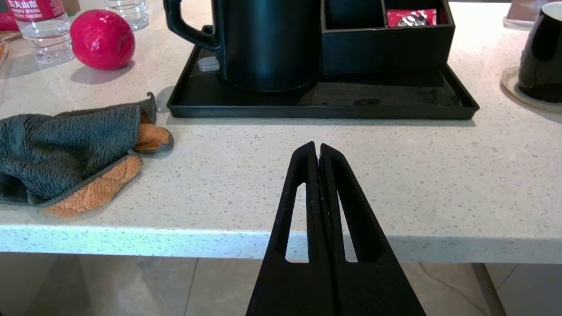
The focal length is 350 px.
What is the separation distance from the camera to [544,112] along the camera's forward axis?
1.376 ft

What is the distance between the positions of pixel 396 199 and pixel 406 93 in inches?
7.34

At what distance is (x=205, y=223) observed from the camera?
298 mm

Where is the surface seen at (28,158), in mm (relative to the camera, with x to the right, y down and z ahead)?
(-224, 1, 310)

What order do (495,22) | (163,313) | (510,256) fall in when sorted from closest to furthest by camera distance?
(510,256)
(495,22)
(163,313)

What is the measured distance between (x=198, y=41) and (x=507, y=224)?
38.3 cm

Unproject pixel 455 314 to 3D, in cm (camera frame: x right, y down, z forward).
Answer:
(56.7, 50.8, 107.9)

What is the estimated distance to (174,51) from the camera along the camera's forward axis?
1.808 feet

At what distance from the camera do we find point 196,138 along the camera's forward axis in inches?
15.18

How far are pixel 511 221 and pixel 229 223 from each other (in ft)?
0.807

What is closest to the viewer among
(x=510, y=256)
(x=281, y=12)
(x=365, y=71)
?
(x=510, y=256)

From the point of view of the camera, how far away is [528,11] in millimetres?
611

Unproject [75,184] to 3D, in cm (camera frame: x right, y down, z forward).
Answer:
(-17.8, 2.4, 30.1)

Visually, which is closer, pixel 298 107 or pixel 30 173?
pixel 30 173

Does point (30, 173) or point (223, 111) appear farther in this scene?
point (223, 111)

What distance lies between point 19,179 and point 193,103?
196 mm

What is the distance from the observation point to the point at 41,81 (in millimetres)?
479

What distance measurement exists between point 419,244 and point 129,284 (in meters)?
1.168

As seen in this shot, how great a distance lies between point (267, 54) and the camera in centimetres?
41.5

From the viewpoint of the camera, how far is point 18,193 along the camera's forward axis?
313 mm

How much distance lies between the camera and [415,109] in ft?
1.313

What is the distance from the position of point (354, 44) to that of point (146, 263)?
1123 millimetres

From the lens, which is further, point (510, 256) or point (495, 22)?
point (495, 22)
